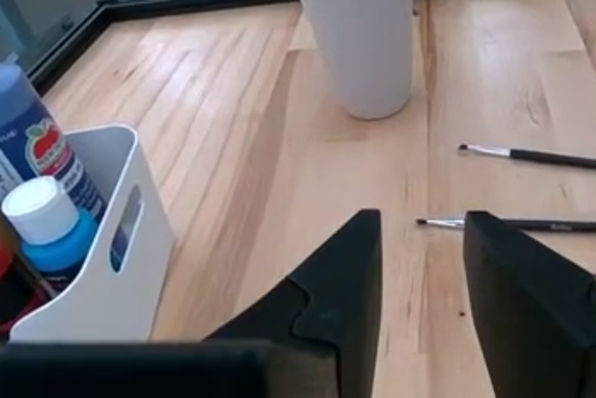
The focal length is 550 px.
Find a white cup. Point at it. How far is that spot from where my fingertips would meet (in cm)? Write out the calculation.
Where the fingertips would meet: at (426, 240), depth: about 11.0 cm
White cup: at (362, 24), depth: about 36.8 cm
Forward = object depth - fingertip depth = 36.8 - 11.0 = 25.8 cm
Right of the fingertips: about -1.8 cm
Down from the fingertips: about -9.8 cm
Distance = sqrt(forward^2 + right^2 + down^2) = sqrt(25.8^2 + (-1.8)^2 + (-9.8)^2) = 27.7 cm
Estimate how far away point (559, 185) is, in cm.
35.4
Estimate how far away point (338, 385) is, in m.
0.06
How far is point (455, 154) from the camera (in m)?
0.39
